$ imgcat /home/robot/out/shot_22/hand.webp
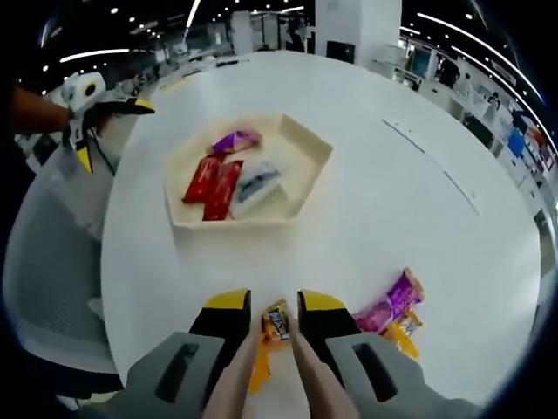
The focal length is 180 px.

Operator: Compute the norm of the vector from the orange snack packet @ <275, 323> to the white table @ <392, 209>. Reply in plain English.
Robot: Around 18.3 cm.
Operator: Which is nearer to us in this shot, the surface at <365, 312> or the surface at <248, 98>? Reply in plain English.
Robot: Going with the surface at <365, 312>.
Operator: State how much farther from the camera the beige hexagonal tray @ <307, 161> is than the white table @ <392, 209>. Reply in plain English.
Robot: That's about 4.0 cm.
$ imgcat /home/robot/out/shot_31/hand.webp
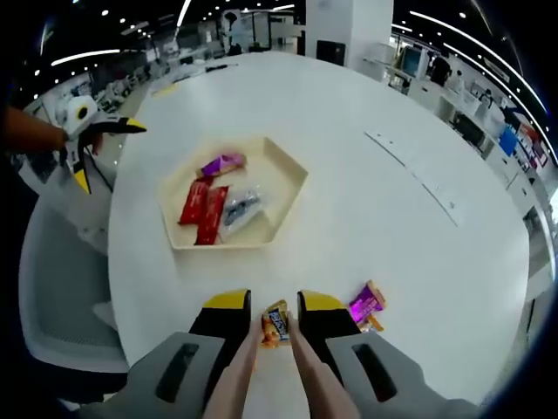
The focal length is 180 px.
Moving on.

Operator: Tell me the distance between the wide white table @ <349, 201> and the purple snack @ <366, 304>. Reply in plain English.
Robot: Just about 15.1 cm.
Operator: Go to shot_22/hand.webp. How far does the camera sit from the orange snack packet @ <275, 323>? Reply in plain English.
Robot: Looks like 11.4 cm.
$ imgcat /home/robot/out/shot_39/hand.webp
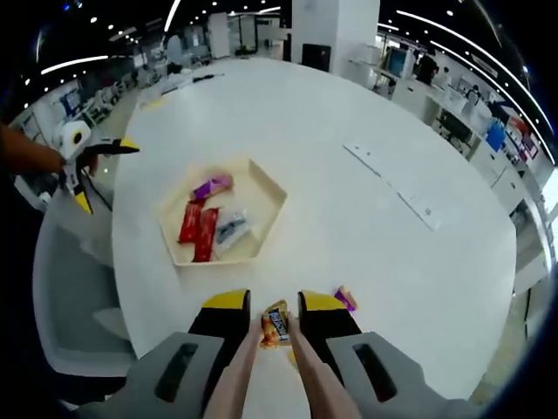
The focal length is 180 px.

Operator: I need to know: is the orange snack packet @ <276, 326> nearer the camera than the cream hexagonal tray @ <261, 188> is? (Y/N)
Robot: Y.
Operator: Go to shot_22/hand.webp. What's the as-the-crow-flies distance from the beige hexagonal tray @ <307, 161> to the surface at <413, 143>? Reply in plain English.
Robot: Best guess: 25.6 cm.
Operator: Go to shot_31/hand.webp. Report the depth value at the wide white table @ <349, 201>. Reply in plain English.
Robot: Estimated at 26.1 cm.
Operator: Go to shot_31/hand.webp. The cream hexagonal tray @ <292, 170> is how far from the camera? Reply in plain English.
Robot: 26.7 cm, roughly.
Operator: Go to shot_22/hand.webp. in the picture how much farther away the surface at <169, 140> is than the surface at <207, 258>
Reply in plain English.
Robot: Around 14.3 cm, I think.
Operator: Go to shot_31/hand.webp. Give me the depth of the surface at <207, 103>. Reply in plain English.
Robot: The depth is 49.5 cm.
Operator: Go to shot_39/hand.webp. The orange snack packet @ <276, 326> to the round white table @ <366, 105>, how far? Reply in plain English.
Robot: ~81.2 cm
